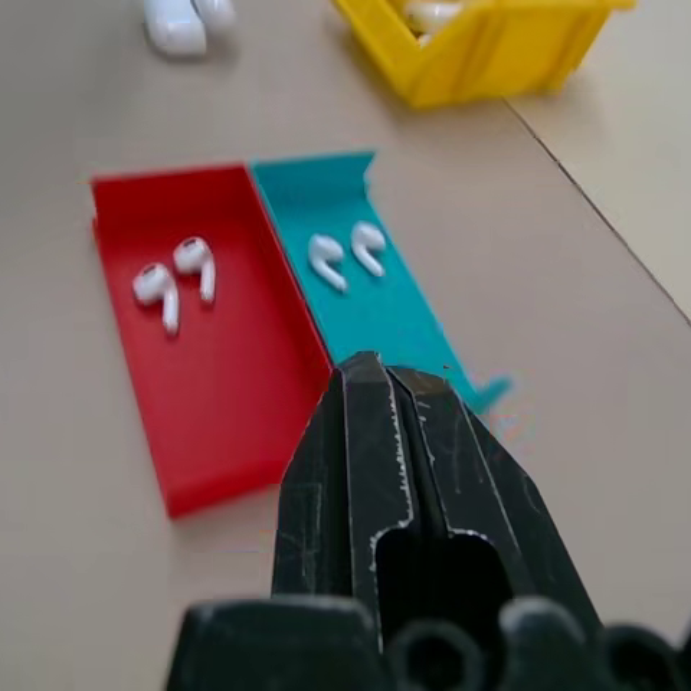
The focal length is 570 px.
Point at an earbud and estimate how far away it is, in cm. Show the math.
Position in the image: (154, 284)
Edge pixels: (141, 273), (177, 312)
Size in pixels = √((177 − 141)² + (312 − 273)²) = 53 px
True size ≈ 2.5 cm
Depth = focal length × true size / size in pixels = 570 × 2.5 / 53 = 26.9 cm
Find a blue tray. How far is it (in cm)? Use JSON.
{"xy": [411, 331], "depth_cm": 28.4}
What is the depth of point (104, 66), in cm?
34.9
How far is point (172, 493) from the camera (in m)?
0.212
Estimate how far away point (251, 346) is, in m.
0.259
